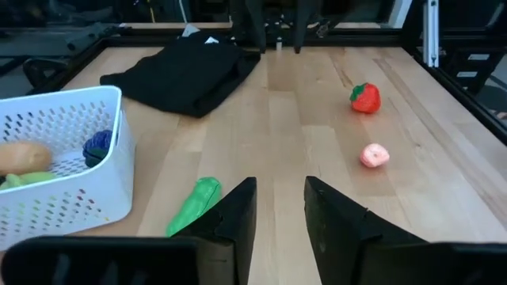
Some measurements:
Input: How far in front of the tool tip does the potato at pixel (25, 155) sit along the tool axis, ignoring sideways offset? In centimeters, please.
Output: 17.2 cm.
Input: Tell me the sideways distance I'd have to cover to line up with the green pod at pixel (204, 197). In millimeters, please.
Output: Left: 62 mm.
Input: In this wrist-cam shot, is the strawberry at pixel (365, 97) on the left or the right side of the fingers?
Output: Right.
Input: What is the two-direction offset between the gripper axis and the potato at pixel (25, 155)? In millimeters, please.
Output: Left: 274 mm / down: 55 mm.
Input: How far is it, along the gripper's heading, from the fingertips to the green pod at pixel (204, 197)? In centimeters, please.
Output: 12.8 cm.
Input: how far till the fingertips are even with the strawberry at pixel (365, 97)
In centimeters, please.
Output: 29.6 cm.
